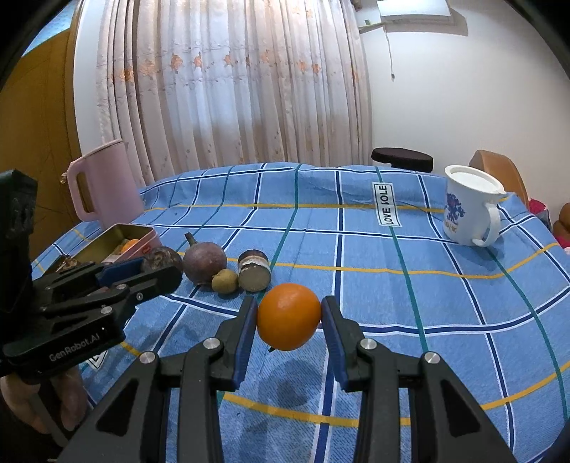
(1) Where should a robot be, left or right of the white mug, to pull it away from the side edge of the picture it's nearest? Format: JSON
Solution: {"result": "left"}
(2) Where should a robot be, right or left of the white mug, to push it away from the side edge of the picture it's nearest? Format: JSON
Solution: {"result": "right"}
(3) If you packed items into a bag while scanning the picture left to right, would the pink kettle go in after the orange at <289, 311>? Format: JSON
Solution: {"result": "no"}
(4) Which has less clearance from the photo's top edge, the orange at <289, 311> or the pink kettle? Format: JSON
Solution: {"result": "the pink kettle"}
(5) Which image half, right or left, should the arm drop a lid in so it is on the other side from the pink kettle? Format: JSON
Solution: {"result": "right"}
